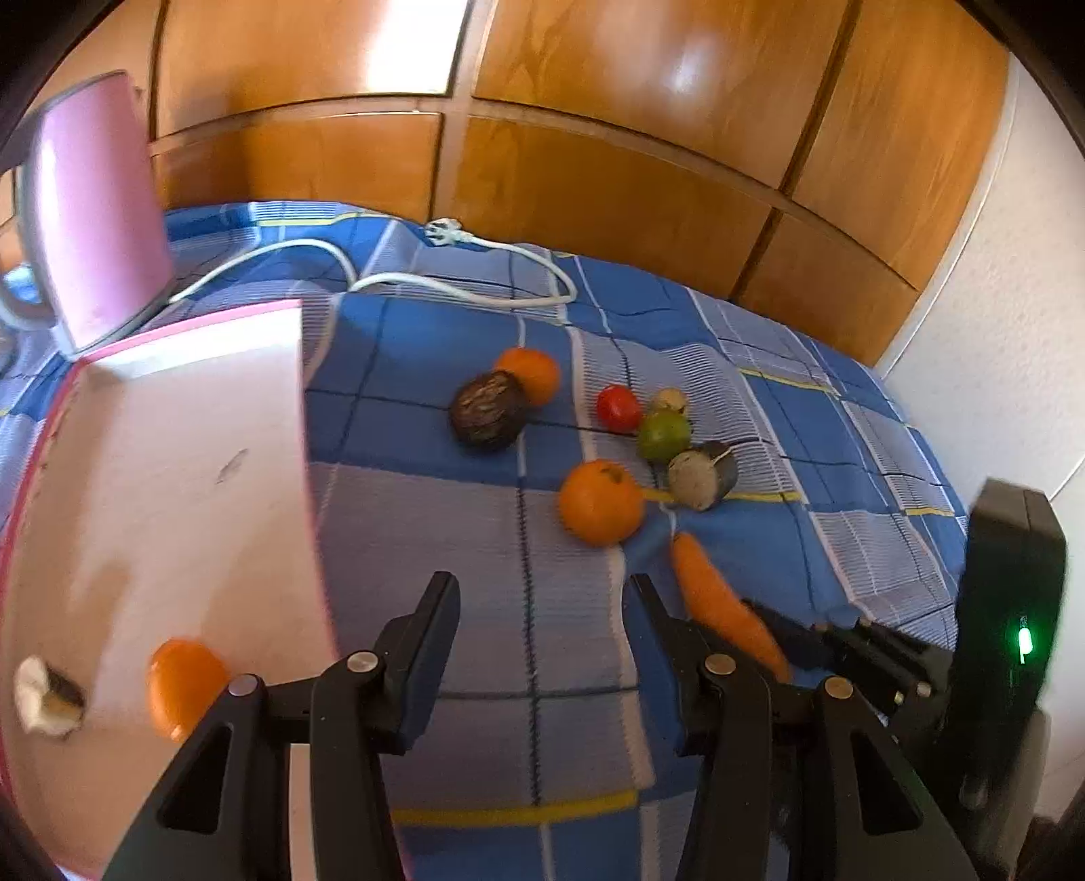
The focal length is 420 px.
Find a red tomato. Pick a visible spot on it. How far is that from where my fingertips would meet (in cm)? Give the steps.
Where the fingertips would meet: at (537, 579), depth: about 13.1 cm
Red tomato: at (616, 405), depth: about 24.0 cm
Ahead = object depth - fingertip depth = 24.0 - 13.1 = 10.9 cm
Right of the fingertips: about 4.6 cm
Down from the fingertips: about -7.3 cm
Straight-line distance = sqrt(ahead^2 + right^2 + down^2) = sqrt(10.9^2 + 4.6^2 + (-7.3)^2) = 13.9 cm
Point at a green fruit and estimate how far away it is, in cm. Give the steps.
Location: (664, 429)
Edge pixels: (664, 409), (664, 463)
Apparent size = 463 - 409 = 54 px
Real size: about 3.1 cm
Distance from the camera = focal length * real size / apparent size = 420 * 3.1 / 54 = 24.1 cm
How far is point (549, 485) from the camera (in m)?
0.21
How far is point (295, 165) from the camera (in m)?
0.29
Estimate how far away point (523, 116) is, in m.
0.30
